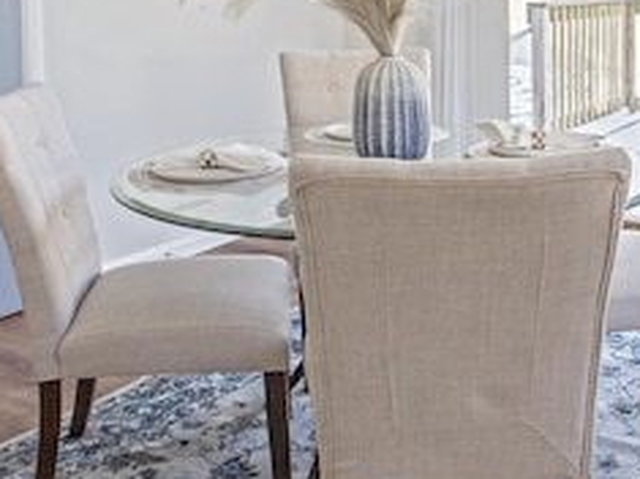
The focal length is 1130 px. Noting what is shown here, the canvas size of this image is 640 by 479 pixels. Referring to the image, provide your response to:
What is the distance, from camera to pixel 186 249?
4860 millimetres

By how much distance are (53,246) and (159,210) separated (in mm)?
233

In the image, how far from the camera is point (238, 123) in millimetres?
5034

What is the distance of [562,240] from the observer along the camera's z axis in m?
1.66

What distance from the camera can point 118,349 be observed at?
244 centimetres

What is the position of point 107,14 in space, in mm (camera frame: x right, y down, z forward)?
(-787, -839, 4335)

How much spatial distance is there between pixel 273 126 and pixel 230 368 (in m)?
2.86

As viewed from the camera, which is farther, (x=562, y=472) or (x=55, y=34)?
(x=55, y=34)

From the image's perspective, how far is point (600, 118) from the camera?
503cm

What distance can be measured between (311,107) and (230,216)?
1.48 metres

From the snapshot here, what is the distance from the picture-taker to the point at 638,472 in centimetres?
263

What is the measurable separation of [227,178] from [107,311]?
1.52 feet

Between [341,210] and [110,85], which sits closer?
[341,210]

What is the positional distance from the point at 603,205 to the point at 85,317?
1277 mm

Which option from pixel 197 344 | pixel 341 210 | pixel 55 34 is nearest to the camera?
pixel 341 210

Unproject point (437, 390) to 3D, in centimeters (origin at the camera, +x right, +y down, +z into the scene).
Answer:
(18, 24, 175)

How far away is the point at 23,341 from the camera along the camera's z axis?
12.6 feet

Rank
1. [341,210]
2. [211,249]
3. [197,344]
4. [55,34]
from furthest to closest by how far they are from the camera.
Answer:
[211,249]
[55,34]
[197,344]
[341,210]

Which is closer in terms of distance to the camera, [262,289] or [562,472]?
[562,472]

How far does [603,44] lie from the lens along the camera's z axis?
4945mm

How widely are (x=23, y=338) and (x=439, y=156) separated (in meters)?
1.66

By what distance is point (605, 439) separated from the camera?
2.81 metres

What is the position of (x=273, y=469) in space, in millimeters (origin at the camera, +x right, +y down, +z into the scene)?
(-100, 505, 2495)
